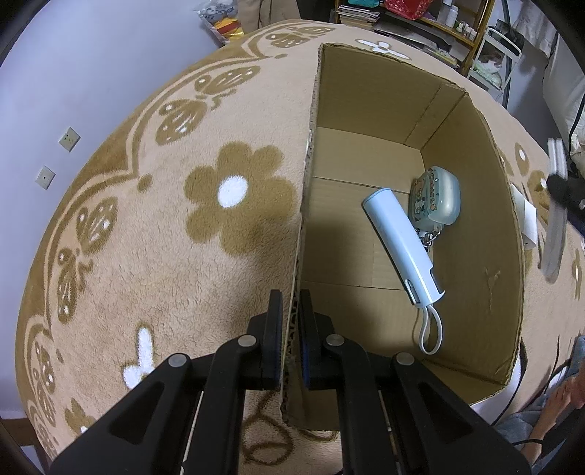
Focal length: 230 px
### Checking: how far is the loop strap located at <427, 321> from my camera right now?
Depth: 17.3 cm.

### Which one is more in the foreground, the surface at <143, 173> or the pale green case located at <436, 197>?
Closer: the pale green case located at <436, 197>

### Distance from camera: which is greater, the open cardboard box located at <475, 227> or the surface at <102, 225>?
The surface at <102, 225>, by depth.

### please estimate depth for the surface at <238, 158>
Depth: 22.2 cm.

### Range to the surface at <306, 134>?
About 22.8 cm from the camera.

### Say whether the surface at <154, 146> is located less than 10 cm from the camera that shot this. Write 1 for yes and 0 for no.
0

